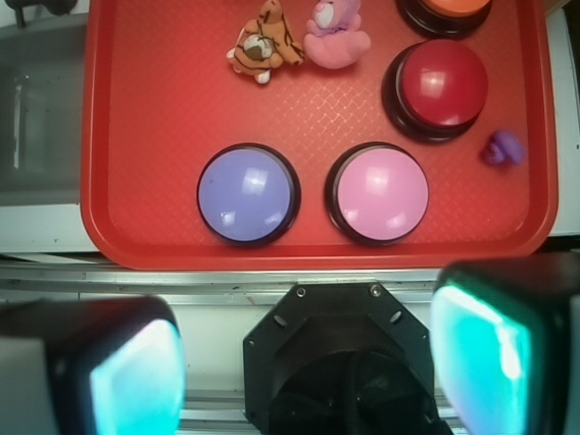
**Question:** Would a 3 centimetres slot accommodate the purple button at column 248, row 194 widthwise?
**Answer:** no

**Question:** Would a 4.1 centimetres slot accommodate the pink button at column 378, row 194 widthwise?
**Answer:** no

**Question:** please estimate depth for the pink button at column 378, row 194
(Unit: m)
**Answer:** around 0.256 metres

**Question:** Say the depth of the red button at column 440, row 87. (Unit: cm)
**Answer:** around 25.7 centimetres

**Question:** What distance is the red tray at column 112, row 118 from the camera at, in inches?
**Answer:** around 11.2 inches

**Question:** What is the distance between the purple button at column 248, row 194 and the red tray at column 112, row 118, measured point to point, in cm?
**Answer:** around 14.7 centimetres

